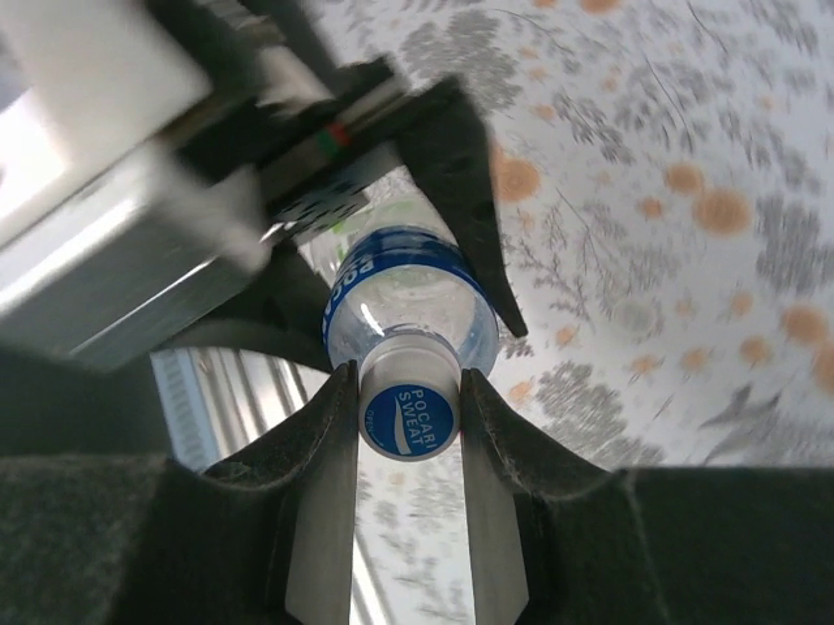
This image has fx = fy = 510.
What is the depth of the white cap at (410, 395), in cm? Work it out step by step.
Actual span ≈ 3.6 cm
Edges: (410, 333), (410, 460)
Apparent span = 460 − 333 = 127 px
Distance from the camera = focal length × actual span ÷ apparent span = 510 × 3.6 ÷ 127 = 14.5 cm
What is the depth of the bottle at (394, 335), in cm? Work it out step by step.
Actual span ≈ 5.7 cm
Edges: (333, 361), (485, 298)
Apparent span = √((485 − 333)² + (361 − 298)²) = 165 px
Distance from the camera = focal length × actual span ÷ apparent span = 510 × 5.7 ÷ 165 = 17.6 cm
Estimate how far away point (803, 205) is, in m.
0.401
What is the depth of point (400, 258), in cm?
17.2
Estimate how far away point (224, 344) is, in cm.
16.3
